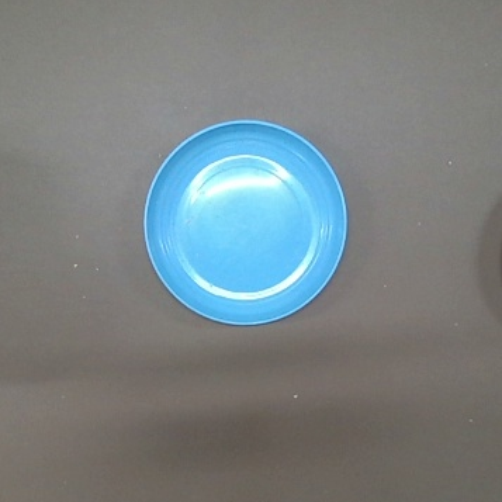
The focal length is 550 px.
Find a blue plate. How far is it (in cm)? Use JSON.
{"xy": [246, 221], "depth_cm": 54.9}
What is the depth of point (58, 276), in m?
0.570
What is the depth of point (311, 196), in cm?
53.9
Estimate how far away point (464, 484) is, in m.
0.598
